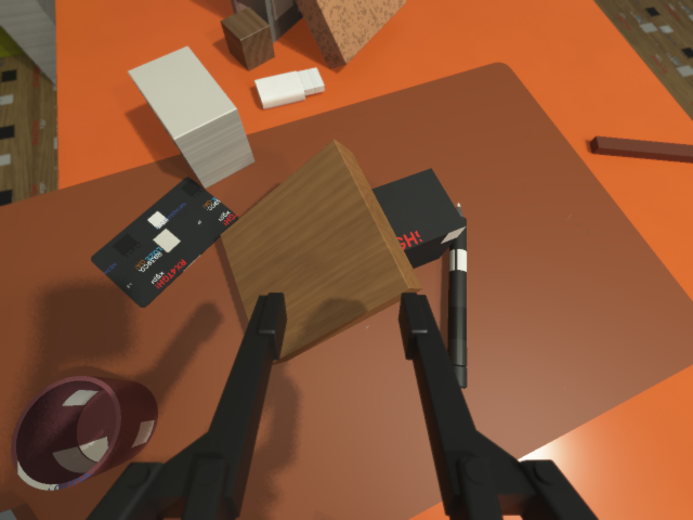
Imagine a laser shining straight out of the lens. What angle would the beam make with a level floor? Around 69 degrees.
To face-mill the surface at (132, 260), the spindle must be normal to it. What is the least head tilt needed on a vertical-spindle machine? Around 0 degrees.
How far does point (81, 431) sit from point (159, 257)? Around 10.7 centimeters.
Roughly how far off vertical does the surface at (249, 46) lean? Around 0 degrees.
